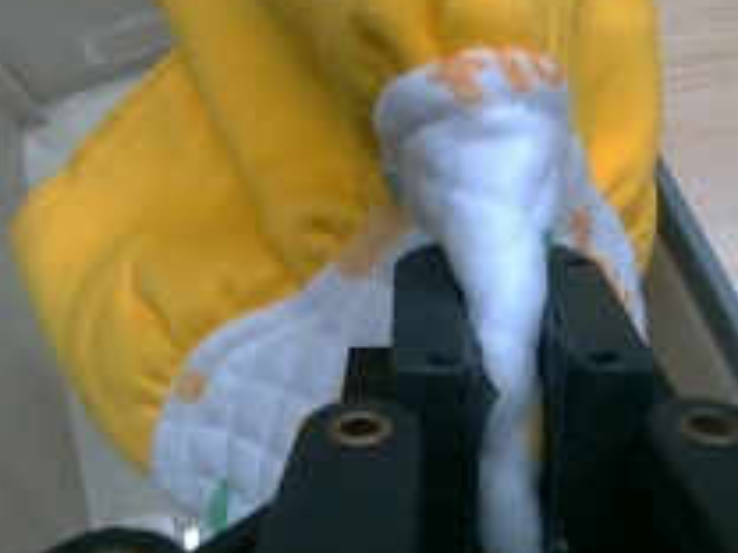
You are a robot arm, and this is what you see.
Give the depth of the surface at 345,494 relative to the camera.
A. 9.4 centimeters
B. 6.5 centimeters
B
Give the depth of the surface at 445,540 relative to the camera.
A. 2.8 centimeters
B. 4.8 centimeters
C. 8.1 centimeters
C
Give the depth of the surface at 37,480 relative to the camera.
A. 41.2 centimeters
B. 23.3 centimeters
B
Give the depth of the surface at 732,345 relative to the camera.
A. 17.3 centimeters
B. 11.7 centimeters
A
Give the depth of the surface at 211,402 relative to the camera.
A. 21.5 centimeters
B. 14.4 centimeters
B
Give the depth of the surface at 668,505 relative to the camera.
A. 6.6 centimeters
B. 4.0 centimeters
A
